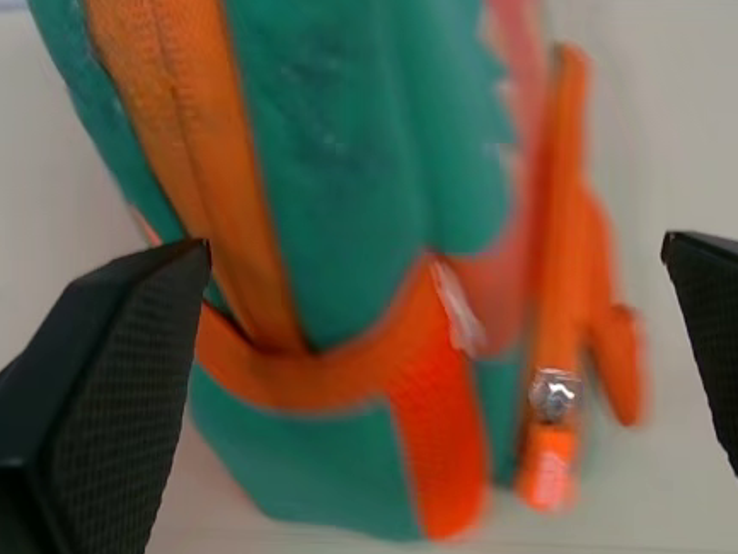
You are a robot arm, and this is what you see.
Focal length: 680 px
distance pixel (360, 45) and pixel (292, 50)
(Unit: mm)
roughly 10 millimetres

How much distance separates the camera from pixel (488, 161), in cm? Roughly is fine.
roughly 13 centimetres

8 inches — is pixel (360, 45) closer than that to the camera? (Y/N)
Y

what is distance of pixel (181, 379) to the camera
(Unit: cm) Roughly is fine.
roughly 9 centimetres

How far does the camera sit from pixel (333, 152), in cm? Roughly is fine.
roughly 10 centimetres

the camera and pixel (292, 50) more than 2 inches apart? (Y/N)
Y

